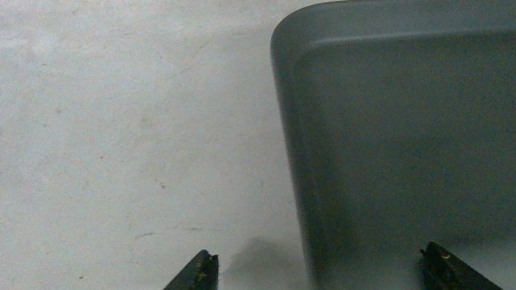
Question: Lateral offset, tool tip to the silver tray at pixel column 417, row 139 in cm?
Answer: right 4.3 centimeters

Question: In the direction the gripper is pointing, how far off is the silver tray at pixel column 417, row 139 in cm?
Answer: 5.0 centimeters

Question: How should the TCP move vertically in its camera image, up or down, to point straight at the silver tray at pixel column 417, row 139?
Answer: up

